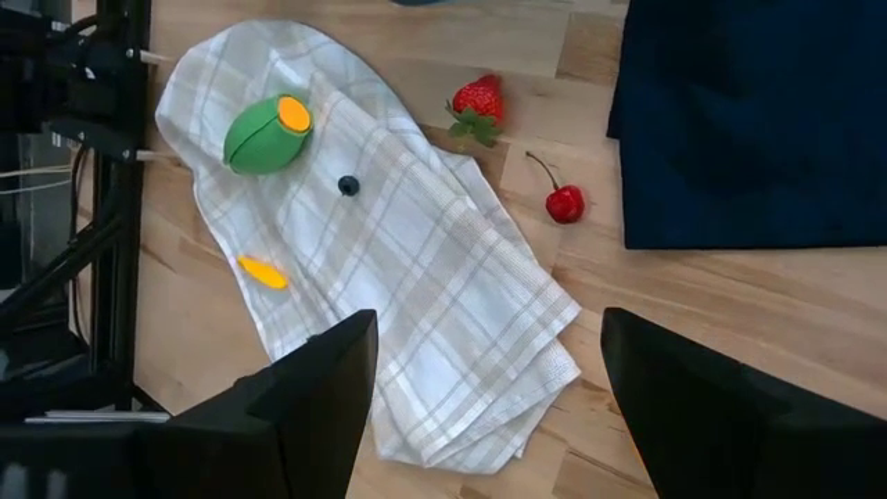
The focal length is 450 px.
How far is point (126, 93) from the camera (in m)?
0.48
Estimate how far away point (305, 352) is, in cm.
8.0
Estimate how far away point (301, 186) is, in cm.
35.8
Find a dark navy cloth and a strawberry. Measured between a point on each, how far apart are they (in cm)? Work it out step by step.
Dark navy cloth: pixel (750, 112), depth ≈ 22.1 cm
Strawberry: pixel (476, 108), depth ≈ 27.2 cm
Gap across the image ≈ 13.4 cm
Depth gap = 27.2 - 22.1 = 5.1 cm
Distance = √(gap across the image² + depth gap²) = √(13.4² + 5.1²) = 14.3 cm
